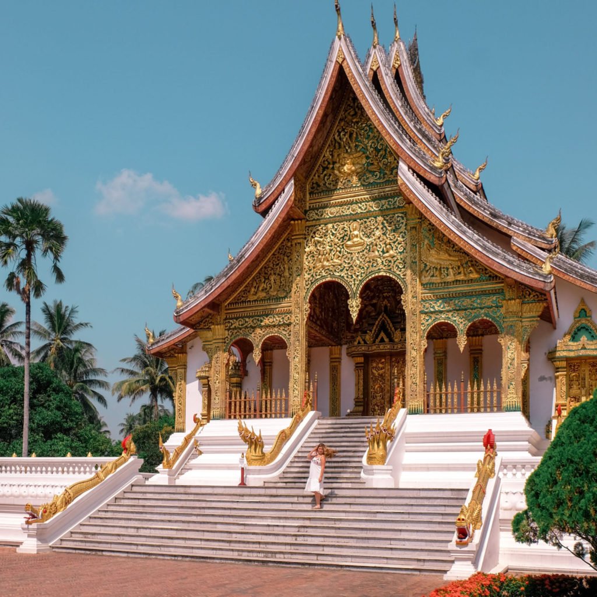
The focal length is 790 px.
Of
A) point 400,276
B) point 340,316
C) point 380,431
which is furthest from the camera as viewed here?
point 340,316

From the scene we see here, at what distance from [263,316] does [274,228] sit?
189cm

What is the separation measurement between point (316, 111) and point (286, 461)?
6.94 metres

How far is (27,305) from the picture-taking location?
2462 cm

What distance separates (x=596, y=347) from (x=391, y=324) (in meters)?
4.72

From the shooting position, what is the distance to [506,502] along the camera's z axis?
11.5 metres

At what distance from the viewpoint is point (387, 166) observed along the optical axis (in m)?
16.0

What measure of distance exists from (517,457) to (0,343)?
102 ft

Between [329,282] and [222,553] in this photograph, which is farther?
[329,282]

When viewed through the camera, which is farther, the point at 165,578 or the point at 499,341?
the point at 499,341

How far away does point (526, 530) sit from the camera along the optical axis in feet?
24.2

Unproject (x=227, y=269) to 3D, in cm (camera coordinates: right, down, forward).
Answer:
(-145, -60, 1630)

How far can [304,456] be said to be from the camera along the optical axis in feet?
46.9

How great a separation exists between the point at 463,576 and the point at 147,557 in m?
4.54

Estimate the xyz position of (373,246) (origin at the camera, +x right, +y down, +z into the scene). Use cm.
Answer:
(149, -103, 1584)

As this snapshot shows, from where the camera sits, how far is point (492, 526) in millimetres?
10531

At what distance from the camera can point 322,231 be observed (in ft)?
53.6

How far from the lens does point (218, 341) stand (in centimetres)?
1683

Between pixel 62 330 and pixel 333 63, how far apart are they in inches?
1154

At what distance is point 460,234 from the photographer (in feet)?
47.3

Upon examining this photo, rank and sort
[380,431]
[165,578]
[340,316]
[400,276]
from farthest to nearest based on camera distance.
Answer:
1. [340,316]
2. [400,276]
3. [380,431]
4. [165,578]

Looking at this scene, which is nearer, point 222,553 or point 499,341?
point 222,553

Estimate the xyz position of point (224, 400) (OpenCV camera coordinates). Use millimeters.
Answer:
(-1535, 2117, 16531)
